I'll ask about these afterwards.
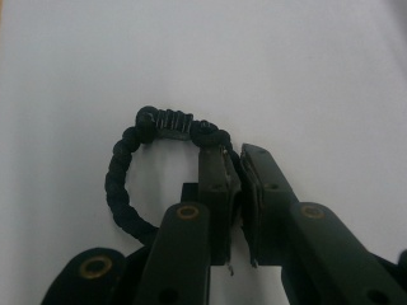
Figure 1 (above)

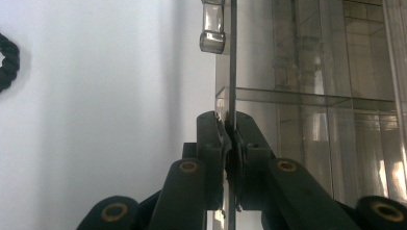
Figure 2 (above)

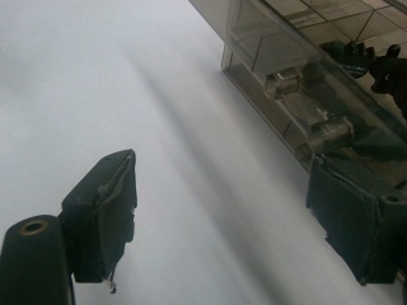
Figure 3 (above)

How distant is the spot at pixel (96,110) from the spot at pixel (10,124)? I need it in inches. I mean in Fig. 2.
2.3
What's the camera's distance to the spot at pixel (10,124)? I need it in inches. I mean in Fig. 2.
6.5
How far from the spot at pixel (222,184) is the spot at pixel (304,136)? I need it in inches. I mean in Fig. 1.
2.4
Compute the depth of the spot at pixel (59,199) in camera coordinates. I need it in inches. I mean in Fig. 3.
6.4
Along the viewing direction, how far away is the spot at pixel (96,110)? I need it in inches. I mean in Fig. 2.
7.0
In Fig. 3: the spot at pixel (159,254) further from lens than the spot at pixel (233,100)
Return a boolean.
false
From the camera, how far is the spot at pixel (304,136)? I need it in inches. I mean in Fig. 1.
4.8
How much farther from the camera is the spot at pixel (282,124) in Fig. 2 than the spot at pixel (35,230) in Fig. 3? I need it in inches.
4.9
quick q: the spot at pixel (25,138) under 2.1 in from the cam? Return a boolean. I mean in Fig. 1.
false
